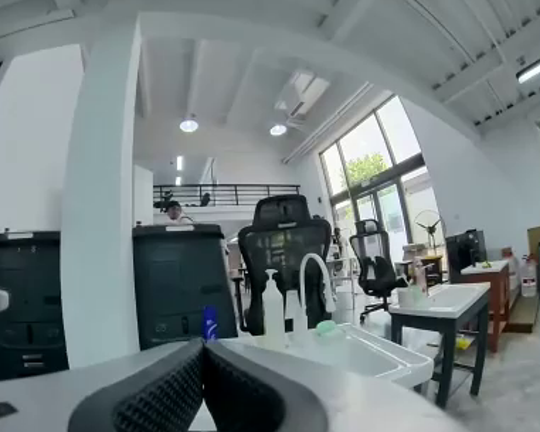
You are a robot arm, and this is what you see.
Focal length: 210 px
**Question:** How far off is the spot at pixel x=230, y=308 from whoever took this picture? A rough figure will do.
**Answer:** 1.0 meters.

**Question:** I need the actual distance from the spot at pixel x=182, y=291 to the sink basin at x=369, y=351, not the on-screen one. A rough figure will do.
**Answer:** 0.8 meters.

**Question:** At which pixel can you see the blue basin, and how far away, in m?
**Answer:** No blue basin in this image.

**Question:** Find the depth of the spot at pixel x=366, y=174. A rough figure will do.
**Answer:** 6.4 meters.

